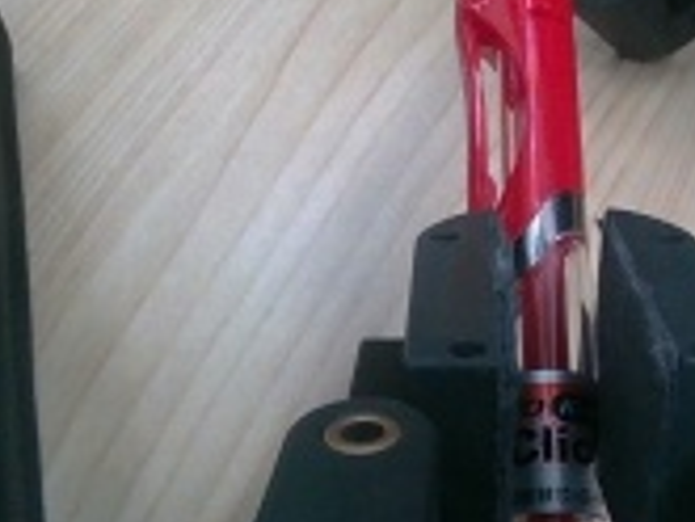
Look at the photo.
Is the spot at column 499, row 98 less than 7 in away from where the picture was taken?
yes
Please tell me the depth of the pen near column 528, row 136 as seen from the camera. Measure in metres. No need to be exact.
Somewhere near 0.11 m.
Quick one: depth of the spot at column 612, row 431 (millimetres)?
Roughly 89 mm from the viewpoint.
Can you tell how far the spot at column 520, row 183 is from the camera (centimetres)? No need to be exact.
Around 10 cm.
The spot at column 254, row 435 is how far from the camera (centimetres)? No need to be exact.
Looks like 16 cm.
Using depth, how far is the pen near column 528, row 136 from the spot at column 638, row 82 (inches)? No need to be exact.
Approximately 4 in.
